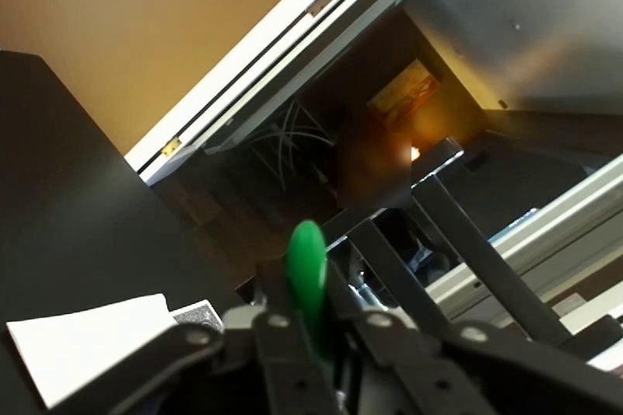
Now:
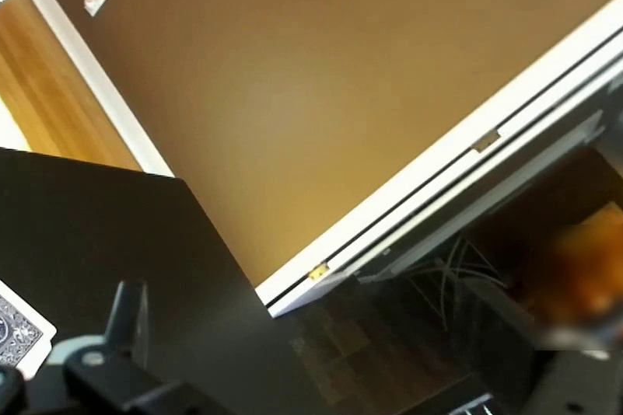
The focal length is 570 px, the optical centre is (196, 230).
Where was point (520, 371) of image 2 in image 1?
on the gripper
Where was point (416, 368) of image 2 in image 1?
[262, 227]
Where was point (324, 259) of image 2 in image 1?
[175, 134]
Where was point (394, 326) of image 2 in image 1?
[240, 191]
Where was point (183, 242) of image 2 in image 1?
[54, 124]
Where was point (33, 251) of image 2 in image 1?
out of view
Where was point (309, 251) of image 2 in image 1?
[160, 127]
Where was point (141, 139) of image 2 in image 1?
out of view
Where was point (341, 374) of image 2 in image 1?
[198, 242]
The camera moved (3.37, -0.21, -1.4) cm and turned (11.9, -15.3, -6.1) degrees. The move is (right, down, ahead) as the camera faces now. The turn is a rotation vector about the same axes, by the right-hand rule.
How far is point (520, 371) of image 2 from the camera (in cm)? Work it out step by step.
In image 1: it moves with the camera, so can't triangulate
Depth by eye ≈ 12.9 cm
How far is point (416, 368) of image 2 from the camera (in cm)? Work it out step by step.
In image 1: (262, 227)
Lens distortion: small
Corrected for the turn = (262, 227) rotated by (-11.9, 15.3, 6.1) degrees = (422, 368)
Parallax in x = 422 - 416 = 6 px, too small to triangulate
Depth by eye ≈ 379.5 cm
